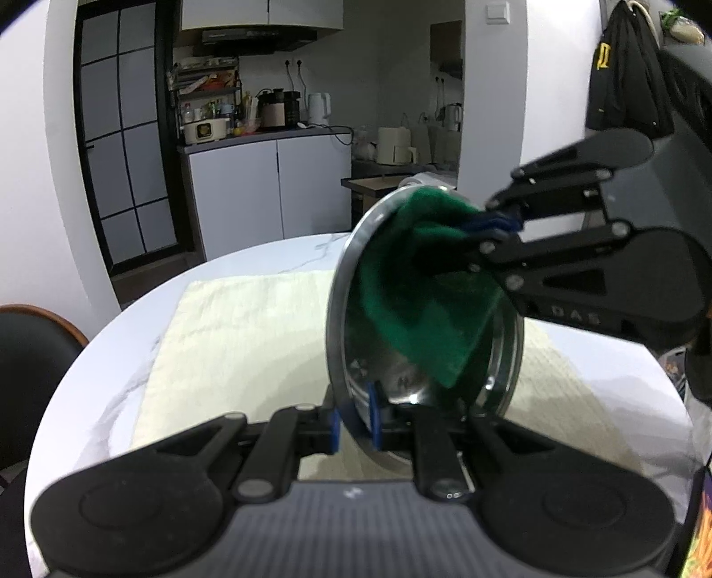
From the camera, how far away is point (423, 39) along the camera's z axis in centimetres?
139.0

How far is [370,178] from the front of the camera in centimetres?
137.0

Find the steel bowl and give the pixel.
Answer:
[356,276]

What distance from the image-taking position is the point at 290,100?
1.472 meters

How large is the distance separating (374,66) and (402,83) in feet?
0.877

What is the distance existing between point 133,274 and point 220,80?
1190 millimetres

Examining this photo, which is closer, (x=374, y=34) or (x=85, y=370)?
(x=85, y=370)

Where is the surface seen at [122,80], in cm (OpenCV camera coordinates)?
(-117.7, -120.6, 104.5)

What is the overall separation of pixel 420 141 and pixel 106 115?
5.721 feet

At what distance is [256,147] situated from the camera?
4.459 ft

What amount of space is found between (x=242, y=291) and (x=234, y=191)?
53.57 inches

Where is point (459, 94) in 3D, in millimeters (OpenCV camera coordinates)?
(648, -1364, 1624)

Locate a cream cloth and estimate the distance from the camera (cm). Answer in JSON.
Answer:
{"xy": [232, 338], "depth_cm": 22.5}

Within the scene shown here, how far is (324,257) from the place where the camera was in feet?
1.095

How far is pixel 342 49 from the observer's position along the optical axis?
1.548m

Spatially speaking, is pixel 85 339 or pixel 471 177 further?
pixel 471 177

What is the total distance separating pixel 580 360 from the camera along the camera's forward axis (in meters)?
0.210

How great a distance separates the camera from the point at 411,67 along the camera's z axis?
1.554m
